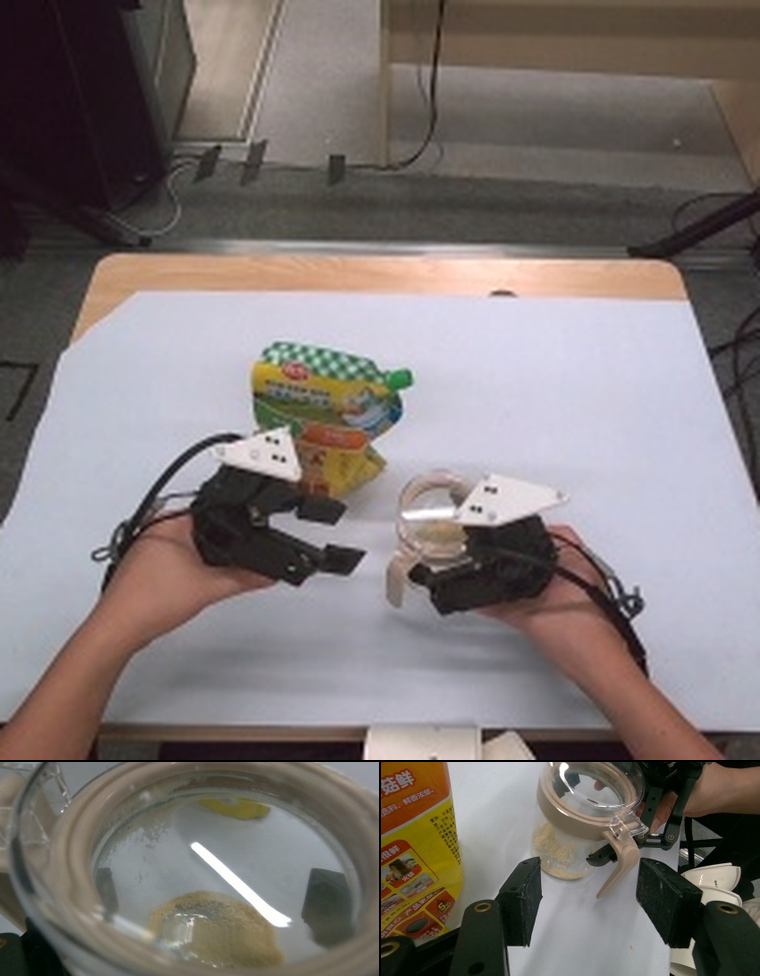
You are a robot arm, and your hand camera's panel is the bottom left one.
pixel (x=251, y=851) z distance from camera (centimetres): 17.4
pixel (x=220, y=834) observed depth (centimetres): 18.4
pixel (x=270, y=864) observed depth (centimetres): 16.9
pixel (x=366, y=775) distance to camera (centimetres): 21.7
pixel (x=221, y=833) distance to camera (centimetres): 18.4
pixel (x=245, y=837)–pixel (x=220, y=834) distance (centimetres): 1.9
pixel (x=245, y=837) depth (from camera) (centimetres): 18.2
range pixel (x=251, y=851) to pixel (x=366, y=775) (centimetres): 14.3
